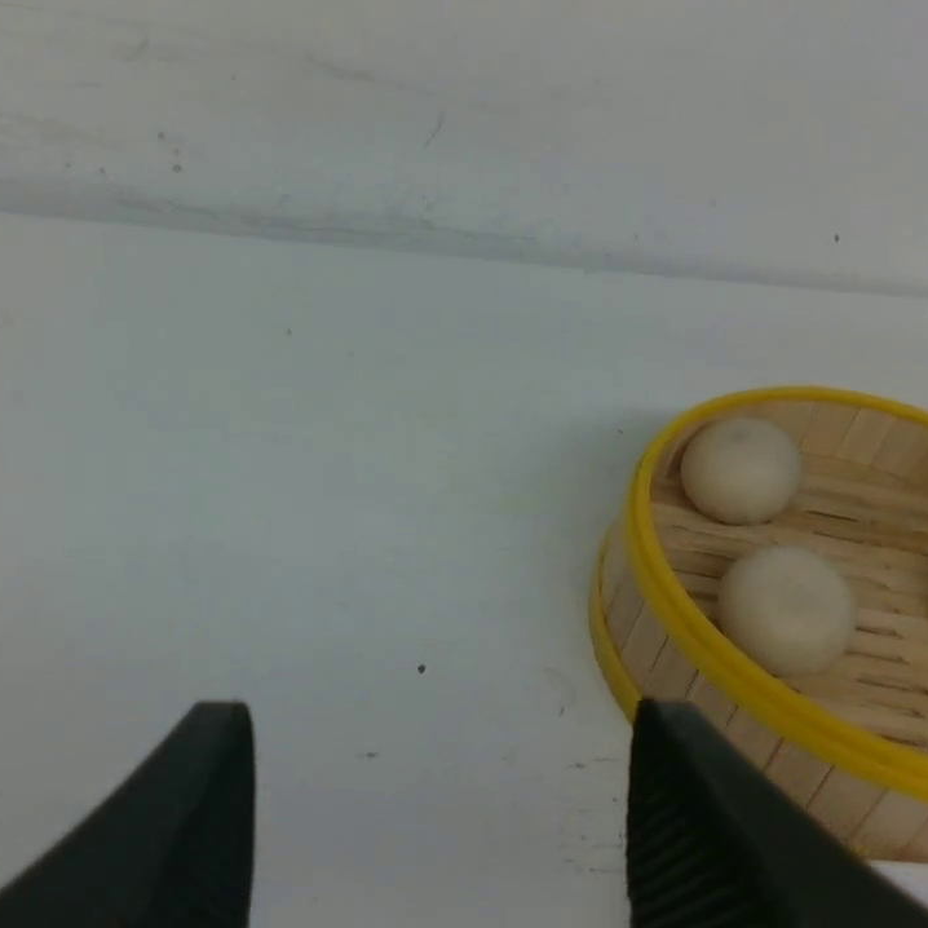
Operator: Can you tell how far the off-white bun seen at (742, 464) is from the camera in centimeters? Roughly is fine.
Robot: 52
Operator: For a two-finger grasp, how wide is the off-white bun seen at (742, 464) in centimeters? Roughly is fine.
Robot: 5
